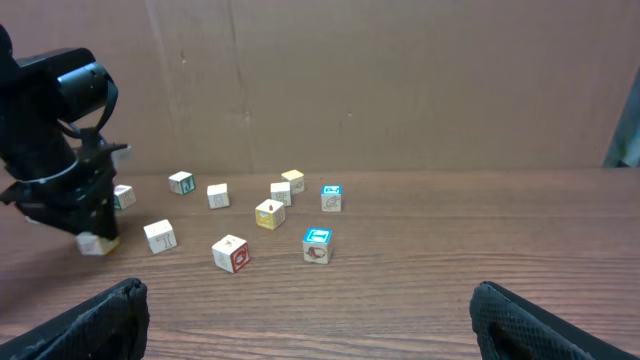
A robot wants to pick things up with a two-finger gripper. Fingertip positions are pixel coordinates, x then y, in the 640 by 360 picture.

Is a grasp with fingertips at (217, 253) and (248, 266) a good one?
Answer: Yes

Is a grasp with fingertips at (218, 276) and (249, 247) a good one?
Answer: Yes

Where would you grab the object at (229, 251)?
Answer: [[211, 278], [250, 244]]

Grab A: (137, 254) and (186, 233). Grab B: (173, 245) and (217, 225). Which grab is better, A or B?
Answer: A

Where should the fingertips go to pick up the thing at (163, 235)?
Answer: [[134, 253], [187, 231]]

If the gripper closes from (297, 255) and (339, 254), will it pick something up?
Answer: Yes

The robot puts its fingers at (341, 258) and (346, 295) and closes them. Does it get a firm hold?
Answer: No

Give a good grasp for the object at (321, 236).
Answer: [[299, 248], [340, 253]]

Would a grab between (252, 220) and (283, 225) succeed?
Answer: Yes

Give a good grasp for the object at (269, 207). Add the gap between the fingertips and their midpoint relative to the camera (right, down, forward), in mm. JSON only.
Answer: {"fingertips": [[249, 222], [291, 216]], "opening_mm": 62, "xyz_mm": [-67, 60, 475]}

